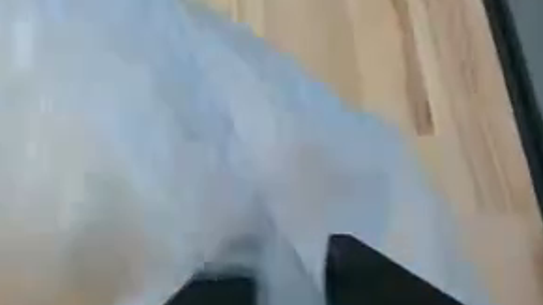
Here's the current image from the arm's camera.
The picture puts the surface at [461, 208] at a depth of 40.9 cm.
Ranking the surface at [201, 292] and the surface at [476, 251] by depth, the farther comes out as the surface at [476, 251].
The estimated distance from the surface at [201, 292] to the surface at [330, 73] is 38.0 cm.
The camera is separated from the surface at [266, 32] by 46.0 cm.
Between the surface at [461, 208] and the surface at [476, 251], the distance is 3.0 cm.
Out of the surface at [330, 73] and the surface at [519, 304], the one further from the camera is the surface at [330, 73].
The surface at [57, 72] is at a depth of 42.2 cm.
